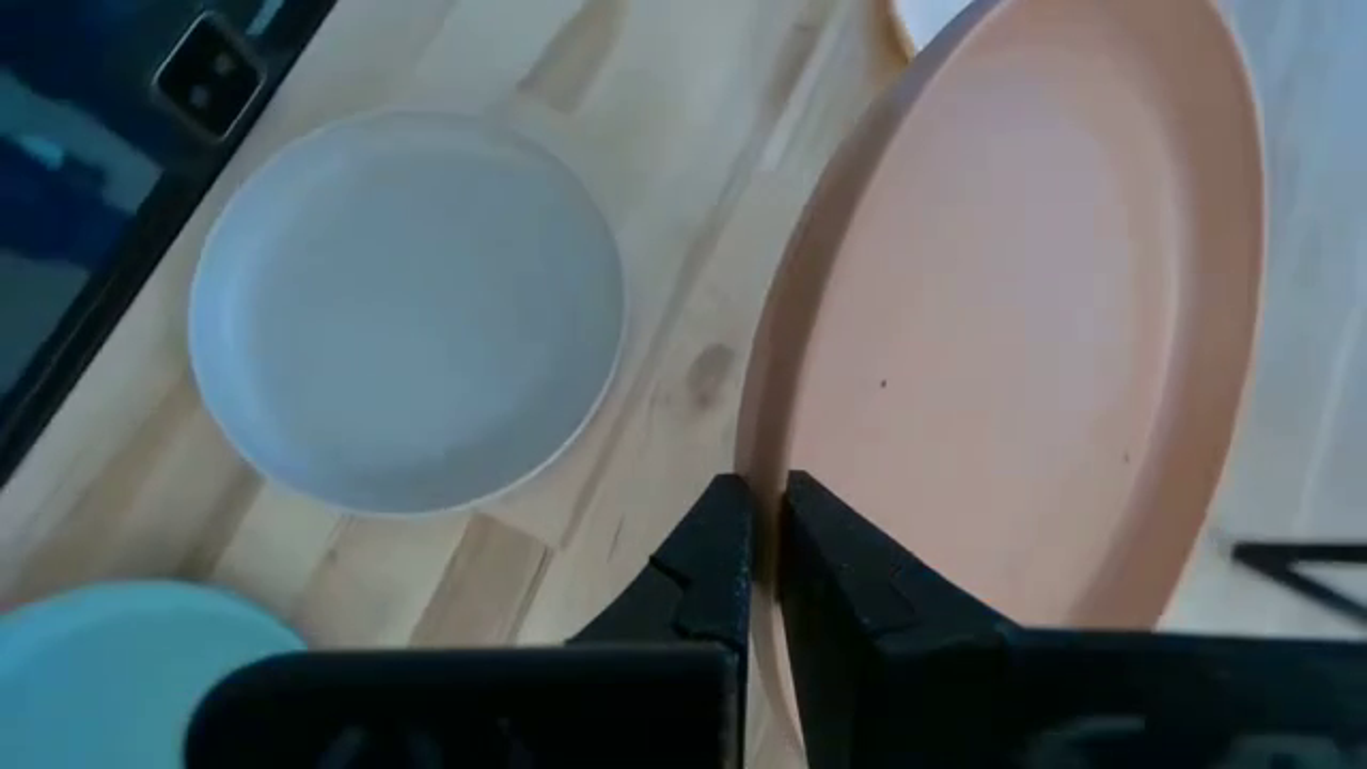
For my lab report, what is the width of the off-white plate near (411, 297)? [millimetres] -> 186 mm.
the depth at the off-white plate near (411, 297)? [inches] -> 12.6 in.
